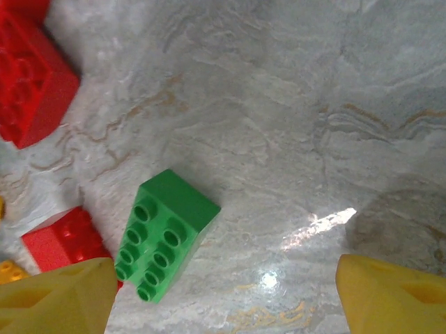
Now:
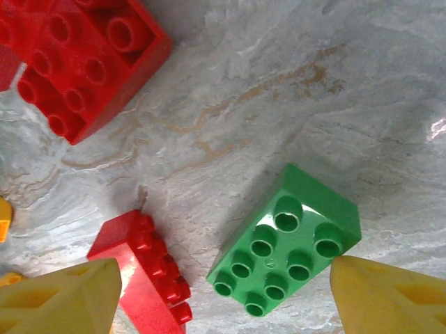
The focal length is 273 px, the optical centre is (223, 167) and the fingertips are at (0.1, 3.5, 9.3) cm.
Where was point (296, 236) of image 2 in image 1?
[156, 228]
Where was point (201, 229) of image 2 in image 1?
[122, 225]
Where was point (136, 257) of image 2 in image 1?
[60, 241]
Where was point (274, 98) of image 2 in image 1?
[147, 116]
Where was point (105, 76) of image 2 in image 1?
[22, 97]
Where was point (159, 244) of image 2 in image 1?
[93, 237]
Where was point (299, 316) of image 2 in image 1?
[204, 313]
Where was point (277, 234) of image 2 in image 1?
[145, 226]
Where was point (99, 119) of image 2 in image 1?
[34, 130]
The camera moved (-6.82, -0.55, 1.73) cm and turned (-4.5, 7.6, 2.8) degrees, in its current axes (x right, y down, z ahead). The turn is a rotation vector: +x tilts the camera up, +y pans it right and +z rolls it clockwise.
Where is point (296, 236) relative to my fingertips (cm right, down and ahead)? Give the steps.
Same point in image 1: (156, 228)
Lens distortion: small
Without the rotation = (156, 228) rotated by (4.5, -7.6, -2.8) degrees = (120, 212)
Shift in x = 120 - 296 = -176 px
Pixels from centre = 120 - 223 = -103 px
Depth = (focal length × move right - pixels from centre × move ahead) / shift = (273 × (-6.82) - (-103) × 1.73) / (-176) = (-1861.86 - (-178.19)) / (-176) = -1683.67 / (-176) = 9.6 cm
Right of the camera = (x - centre x) × depth / focal length = (296 - 223) × 9.6 / 273 = 2.6 cm
Down from the camera = (y - centre y) × depth / focal length = (236 - 167) × 9.6 / 273 = 2.4 cm
From the fingertips = (right, down, depth) - fingertips = (2.6, 2.4, 9.6) - (0.1, 3.5, 9.3) = (2.5, -1.1, 0.3) cm
Would the fingertips close on that exact spot? maybe
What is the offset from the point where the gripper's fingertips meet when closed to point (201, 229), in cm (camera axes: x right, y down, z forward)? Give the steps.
Same point in image 1: (122, 225)
Lens distortion: small
Without the rotation = (122, 225) rotated by (4.5, -7.6, -2.8) degrees = (83, 212)
Shift in x = 83 - 201 = -118 px
Pixels from centre = 83 - 223 = -140 px
Depth = (focal length × move right - pixels from centre × move ahead) / shift = (273 × (-6.82) - (-140) × 1.73) / (-118) = (-1861.86 - (-242.2)) / (-118) = -1619.66 / (-118) = 13.7 cm
Right of the camera = (x - centre x) × depth / focal length = (201 - 223) × 13.7 / 273 = -1.1 cm
Down from the camera = (y - centre y) × depth / focal length = (229 - 167) × 13.7 / 273 = 3.1 cm
From the fingertips = (right, down, depth) - fingertips = (-1.1, 3.1, 13.7) - (0.1, 3.5, 9.3) = (-1.2, -0.4, 4.4) cm
Would the fingertips close on that exact spot? no
